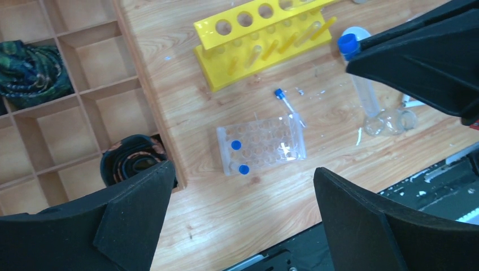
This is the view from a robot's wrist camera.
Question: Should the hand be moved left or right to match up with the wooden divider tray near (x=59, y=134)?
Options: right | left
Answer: left

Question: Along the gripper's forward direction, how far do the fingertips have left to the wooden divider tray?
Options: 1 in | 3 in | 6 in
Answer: 6 in

